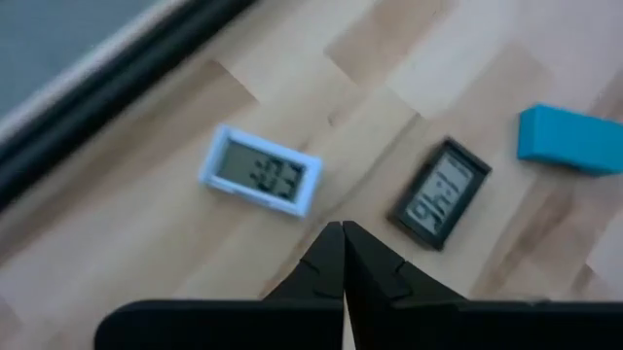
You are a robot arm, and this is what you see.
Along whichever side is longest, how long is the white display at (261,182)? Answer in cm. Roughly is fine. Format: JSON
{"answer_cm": 6}
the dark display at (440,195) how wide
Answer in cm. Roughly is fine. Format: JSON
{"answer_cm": 3}
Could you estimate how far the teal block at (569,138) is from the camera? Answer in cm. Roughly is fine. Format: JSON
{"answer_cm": 20}
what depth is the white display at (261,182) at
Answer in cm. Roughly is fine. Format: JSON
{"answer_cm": 18}
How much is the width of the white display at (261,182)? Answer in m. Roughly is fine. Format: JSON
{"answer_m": 0.03}
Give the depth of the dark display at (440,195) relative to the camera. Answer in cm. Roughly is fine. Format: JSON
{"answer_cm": 19}
